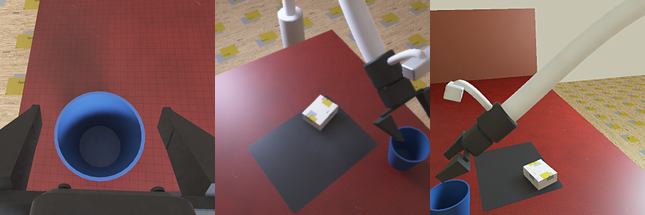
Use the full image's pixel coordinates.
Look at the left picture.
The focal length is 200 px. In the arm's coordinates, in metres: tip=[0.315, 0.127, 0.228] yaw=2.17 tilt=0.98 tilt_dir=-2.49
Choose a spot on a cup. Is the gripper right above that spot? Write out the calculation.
Cup: pixel (99, 136)
Spot straight below the gripper: (101, 147)
Offset right in the picture ≈ -0.002 m
Offset up in the picture ≈ 0.015 m
Picture right, in the arm's axes = (cos(yaw), sin(yaw)) = (cos(2.17), sin(2.17)) = (-0.564, 0.826)
Picture up, in the arm's axes = (-sin(yaw), cos(yaw)) = (-0.826, -0.564)
Move = offset right × picture right + offset up × picture up = -0.002 × (-0.564, 0.826) + 0.015 × (-0.826, -0.564) = (-0.011, -0.010) m
New position = tip + move = (0.315, 0.127) + (-0.011, -0.010) = (0.304, 0.117) m
Length of the move = √((-0.011)² + (-0.010)²) = 0.015 m
Lined up (within 0.02 m)? 0.015 < 0.02, so yes
